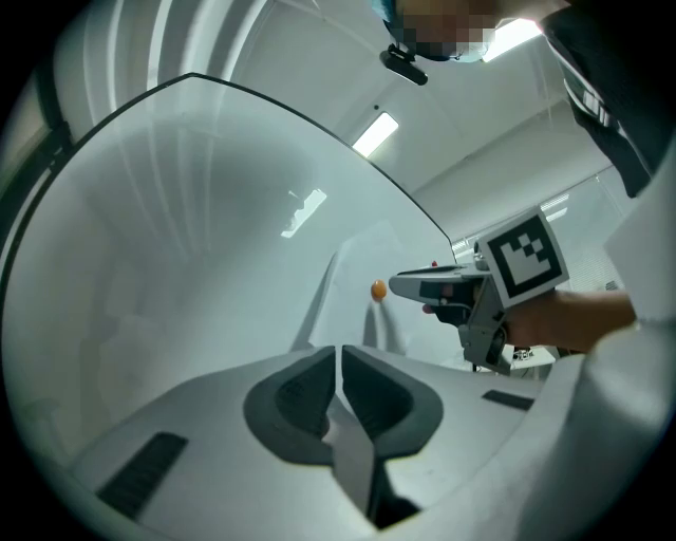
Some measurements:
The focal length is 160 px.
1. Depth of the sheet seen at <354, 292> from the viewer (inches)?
It's about 8.6 inches away.
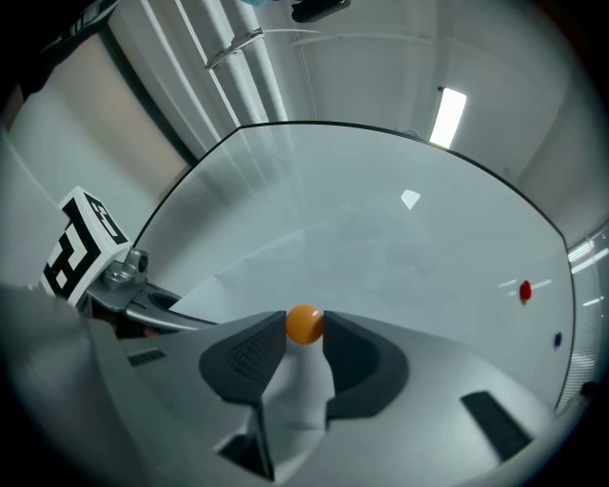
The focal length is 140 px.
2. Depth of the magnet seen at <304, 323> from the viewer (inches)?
It's about 4.3 inches away.
